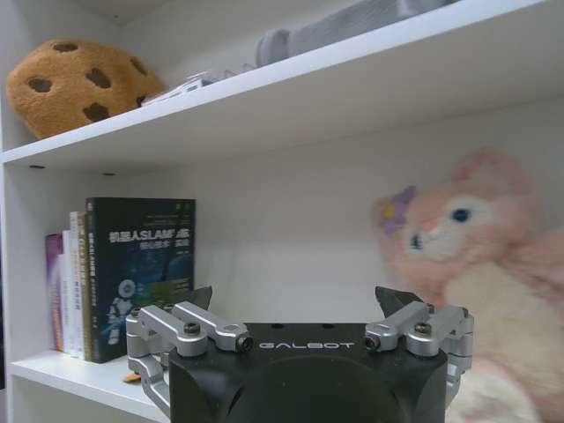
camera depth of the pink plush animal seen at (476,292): 13.5in.
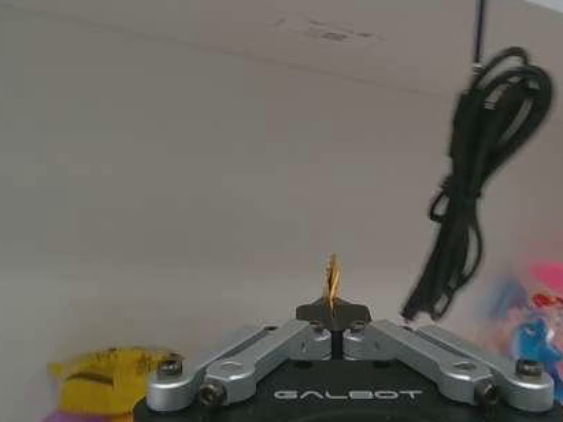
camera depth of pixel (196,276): 18.4in.
